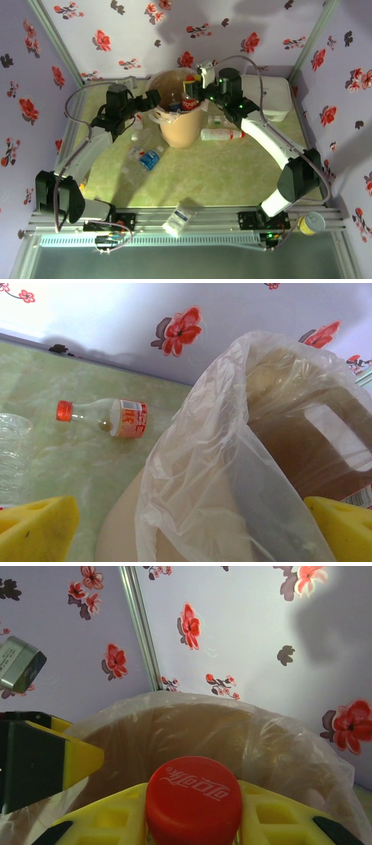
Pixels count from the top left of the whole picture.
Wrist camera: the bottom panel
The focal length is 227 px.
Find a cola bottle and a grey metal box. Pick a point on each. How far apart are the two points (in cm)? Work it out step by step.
Cola bottle: at (194, 796), depth ≈ 7.0 cm
Grey metal box: at (18, 665), depth ≈ 18.8 cm
Difference in the image plane ≈ 15.7 cm
Depth difference = 18.8 − 7.0 = 11.8 cm
Distance = √(difference in the image plane² + depth difference²) = √(15.7² + 11.8²) = 19.6 cm
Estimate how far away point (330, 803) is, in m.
0.14
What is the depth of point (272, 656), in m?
0.46
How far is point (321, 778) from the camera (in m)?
0.15
